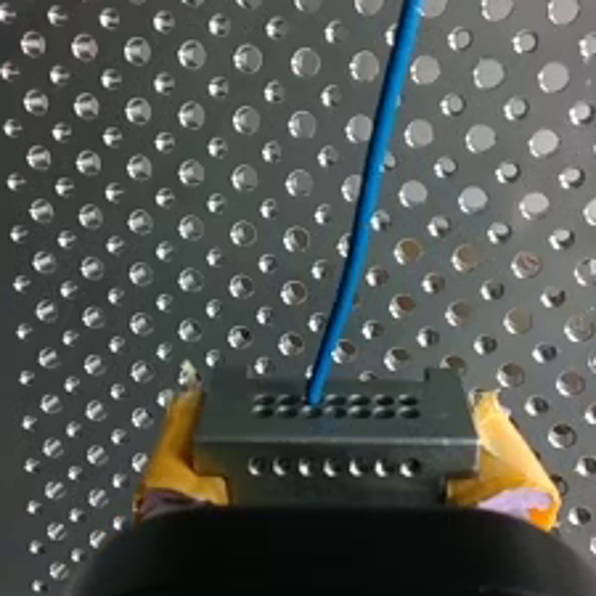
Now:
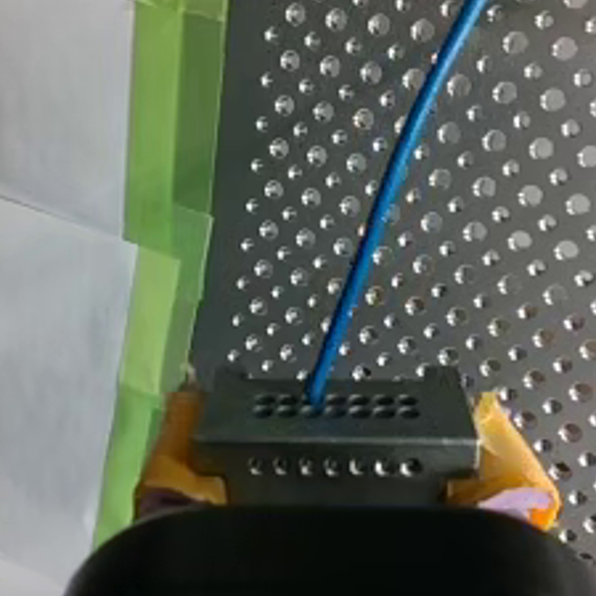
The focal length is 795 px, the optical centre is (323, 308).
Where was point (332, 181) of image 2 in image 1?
[110, 80]
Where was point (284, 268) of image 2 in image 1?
[69, 207]
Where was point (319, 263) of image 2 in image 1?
[112, 194]
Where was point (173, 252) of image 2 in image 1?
out of view
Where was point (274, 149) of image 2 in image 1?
[27, 47]
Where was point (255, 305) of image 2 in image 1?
[40, 262]
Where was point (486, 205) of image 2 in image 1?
[310, 87]
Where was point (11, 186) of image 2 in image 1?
out of view
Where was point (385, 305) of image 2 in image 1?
[204, 239]
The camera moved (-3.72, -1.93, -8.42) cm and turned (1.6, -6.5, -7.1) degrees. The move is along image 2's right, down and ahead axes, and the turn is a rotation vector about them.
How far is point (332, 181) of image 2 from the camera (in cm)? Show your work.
Same point in image 1: (110, 80)
Lens distortion: small
Corrected for the turn = (110, 80) rotated by (-1.6, 6.5, 7.1) degrees = (233, 90)
Parallax in x = 233 − 332 = -99 px
Pixels from centre = 233 − 323 = -90 px
Depth = (focal length × move right − pixels from centre × move ahead) ÷ parallax = (795 × (-3.72) − (-90) × (-8.42)) ÷ (-99) = (-2957.4 − 757.8) ÷ (-99) = -3715.2 ÷ (-99) = 37.5 cm
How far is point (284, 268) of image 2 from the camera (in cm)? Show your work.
Same point in image 1: (69, 207)
Lens distortion: small
Corrected for the turn = (69, 207) rotated by (-1.6, 6.5, 7.1) degrees = (178, 208)
Parallax in x = 178 − 284 = -106 px
Pixels from centre = 178 − 323 = -145 px
Depth = (focal length × move right − pixels from centre × move ahead) ÷ parallax = (795 × (-3.72) − (-145) × (-8.42)) ÷ (-106) = (-2957.4 − 1220.9) ÷ (-106) = -4178.3 ÷ (-106) = 39.4 cm
